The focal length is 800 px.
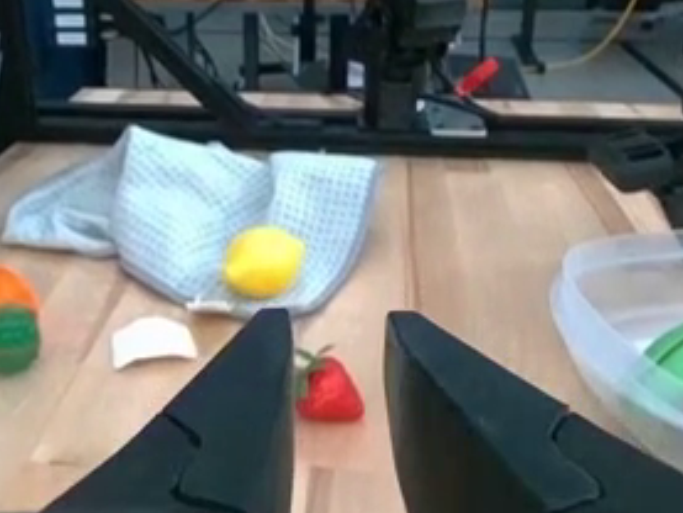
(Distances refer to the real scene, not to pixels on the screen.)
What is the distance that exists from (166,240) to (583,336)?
0.866 feet

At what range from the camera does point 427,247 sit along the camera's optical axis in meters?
0.576

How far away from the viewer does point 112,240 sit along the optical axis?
54.7cm

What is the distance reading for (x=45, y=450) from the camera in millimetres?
379

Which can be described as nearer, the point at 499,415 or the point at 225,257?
the point at 499,415

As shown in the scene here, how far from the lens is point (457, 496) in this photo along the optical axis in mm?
85

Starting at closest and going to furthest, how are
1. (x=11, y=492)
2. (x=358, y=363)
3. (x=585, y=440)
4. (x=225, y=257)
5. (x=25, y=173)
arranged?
(x=585, y=440) < (x=11, y=492) < (x=358, y=363) < (x=225, y=257) < (x=25, y=173)

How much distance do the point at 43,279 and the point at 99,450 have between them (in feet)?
0.584

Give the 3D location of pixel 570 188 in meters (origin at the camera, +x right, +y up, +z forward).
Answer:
(0.186, 0.057, 0.673)

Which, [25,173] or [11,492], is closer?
[11,492]

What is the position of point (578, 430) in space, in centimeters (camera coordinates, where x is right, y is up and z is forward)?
(2.1, -1.6, 7.6)

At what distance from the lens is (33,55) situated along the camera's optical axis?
737mm

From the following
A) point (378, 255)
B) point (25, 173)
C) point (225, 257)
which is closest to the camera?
point (225, 257)

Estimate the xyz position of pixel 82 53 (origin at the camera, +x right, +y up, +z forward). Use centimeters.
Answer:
(-58.9, 46.1, 176.1)

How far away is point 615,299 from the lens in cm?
48.0

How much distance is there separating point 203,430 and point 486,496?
0.027m

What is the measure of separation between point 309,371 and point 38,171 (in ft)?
1.319

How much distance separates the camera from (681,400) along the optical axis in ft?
1.195

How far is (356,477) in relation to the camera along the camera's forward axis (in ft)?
1.219

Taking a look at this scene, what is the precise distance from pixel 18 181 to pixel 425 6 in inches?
14.74

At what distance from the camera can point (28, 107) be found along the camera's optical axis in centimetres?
74.2

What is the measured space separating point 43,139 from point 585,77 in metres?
3.248

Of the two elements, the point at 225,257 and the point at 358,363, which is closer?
the point at 358,363
